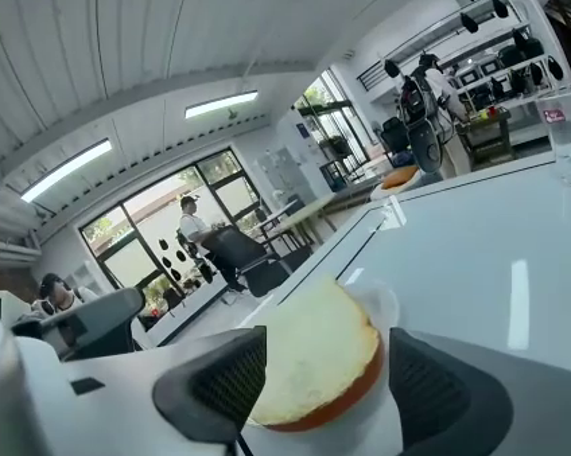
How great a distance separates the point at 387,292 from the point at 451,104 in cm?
181.9

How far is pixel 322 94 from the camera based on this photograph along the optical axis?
5.009m

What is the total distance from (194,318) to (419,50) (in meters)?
5.857

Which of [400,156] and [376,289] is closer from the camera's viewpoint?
[376,289]

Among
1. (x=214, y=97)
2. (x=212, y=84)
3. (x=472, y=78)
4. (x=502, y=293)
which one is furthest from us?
(x=214, y=97)

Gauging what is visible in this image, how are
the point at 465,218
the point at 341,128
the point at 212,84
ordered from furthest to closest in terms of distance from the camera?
the point at 341,128, the point at 212,84, the point at 465,218

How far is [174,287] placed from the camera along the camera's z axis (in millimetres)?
3793

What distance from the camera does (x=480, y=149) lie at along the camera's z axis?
157.7 cm

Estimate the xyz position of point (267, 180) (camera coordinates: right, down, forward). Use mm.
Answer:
(-412, -1030, 4434)

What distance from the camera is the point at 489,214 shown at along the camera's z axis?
168mm

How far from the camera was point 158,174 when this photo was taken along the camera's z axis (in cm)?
377.7

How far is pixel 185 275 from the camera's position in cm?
393.5

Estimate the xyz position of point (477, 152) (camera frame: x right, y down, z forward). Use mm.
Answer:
(2158, -903, 1609)

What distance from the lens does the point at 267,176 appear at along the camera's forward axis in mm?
4338

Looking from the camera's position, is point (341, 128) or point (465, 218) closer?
point (465, 218)

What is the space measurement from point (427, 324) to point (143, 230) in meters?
4.545

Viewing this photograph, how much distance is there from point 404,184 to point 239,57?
2.868 metres

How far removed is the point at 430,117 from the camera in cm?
115.6

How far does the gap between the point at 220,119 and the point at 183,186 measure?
5.091 ft

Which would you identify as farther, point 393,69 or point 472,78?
point 393,69

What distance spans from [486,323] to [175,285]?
451.2 centimetres

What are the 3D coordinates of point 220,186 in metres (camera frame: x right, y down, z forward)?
(-1.476, -0.926, 4.522)

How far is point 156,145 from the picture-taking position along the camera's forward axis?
336.5 cm
